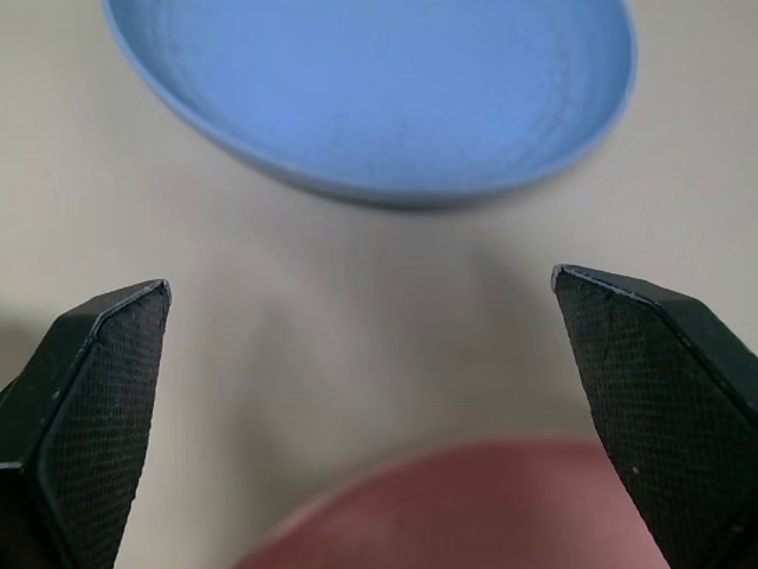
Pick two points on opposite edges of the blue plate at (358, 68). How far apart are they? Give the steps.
True size ≈ 17.3 cm
Edges: (138, 68), (633, 68)
Size in pixels = 633 − 138 = 495 px
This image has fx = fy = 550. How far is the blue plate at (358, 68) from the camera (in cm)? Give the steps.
Depth = focal length × true size / size in pixels = 550 × 17.3 / 495 = 19.2 cm
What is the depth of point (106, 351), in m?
0.07
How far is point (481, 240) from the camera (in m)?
0.18
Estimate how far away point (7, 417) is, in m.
0.06
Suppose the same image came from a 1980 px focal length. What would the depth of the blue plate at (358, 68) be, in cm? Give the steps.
Depth = focal length × true size / size in pixels = 1980 × 17.3 / 495 = 69.2 cm
